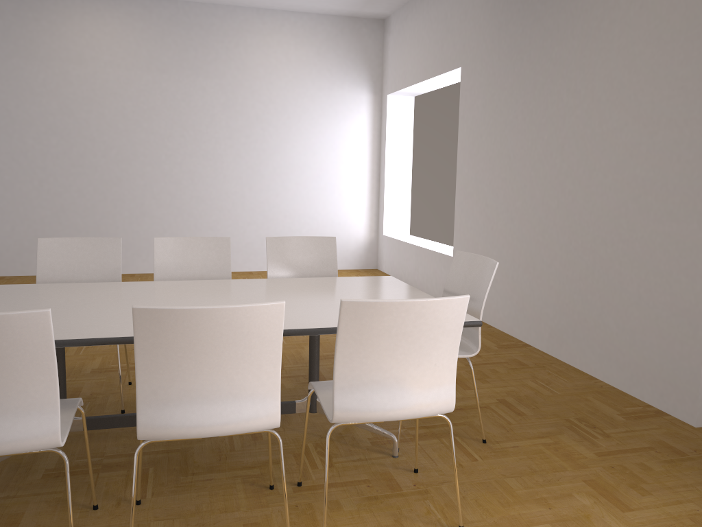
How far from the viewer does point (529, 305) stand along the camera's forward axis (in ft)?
16.3

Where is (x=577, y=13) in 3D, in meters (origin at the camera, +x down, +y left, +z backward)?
(-1.69, -1.61, -4.33)

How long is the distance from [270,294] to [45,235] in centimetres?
568

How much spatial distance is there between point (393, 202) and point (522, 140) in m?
3.63

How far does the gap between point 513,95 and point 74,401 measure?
13.9 ft

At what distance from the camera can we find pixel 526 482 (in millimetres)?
2713

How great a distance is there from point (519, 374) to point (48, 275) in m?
3.11

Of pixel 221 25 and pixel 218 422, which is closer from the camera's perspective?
pixel 218 422

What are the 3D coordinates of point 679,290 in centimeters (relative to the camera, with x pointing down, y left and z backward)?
(23, -187, -347)

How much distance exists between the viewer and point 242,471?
2.75m

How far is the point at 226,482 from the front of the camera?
2.65 meters

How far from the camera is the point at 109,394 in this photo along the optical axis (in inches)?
144

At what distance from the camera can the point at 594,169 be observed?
4171mm

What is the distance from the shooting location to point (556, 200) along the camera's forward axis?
4.60 m

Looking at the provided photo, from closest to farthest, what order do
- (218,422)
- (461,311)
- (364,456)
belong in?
(218,422), (461,311), (364,456)

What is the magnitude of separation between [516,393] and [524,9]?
313 centimetres

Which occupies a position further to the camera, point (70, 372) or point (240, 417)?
point (70, 372)

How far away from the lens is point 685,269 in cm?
342

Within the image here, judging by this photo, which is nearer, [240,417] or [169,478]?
[240,417]

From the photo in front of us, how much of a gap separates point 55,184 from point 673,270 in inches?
274

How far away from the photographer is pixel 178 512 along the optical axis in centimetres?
240

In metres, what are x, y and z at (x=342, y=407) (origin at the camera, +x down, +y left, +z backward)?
(0.56, 0.03, -2.16)

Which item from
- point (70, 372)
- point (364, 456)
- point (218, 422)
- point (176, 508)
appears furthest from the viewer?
point (70, 372)
